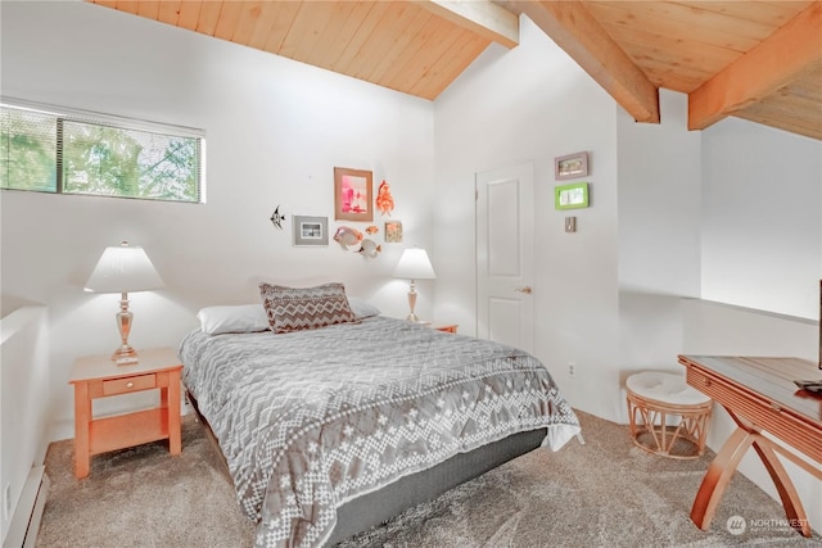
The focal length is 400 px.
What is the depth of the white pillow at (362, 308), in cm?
335.2
